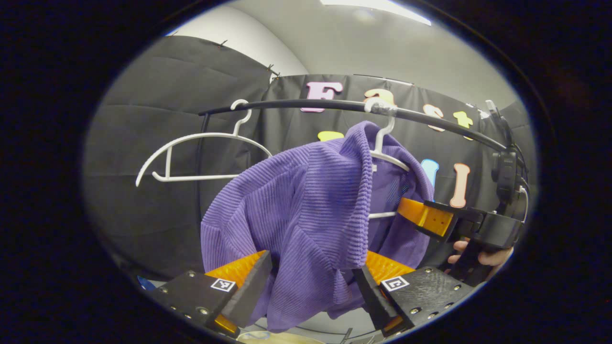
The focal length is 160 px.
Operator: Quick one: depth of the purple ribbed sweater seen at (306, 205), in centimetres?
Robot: 14.8 centimetres.
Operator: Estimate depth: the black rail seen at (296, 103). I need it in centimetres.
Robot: 25.6 centimetres.
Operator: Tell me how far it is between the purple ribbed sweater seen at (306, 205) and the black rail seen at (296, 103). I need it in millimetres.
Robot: 215 millimetres.
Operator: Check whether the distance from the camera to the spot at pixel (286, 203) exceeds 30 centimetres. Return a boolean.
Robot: False
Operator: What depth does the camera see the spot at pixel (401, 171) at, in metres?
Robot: 0.232 metres.
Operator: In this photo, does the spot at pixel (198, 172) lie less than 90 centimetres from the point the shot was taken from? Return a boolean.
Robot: True
